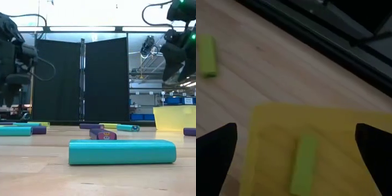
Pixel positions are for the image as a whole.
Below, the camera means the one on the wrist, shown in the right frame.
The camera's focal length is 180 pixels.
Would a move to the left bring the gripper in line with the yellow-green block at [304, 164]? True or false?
false
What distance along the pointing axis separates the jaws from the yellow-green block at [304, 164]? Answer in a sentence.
Ignoring sideways offset, the yellow-green block at [304, 164] is ahead of the fingertips along the gripper's axis by 8.7 cm.
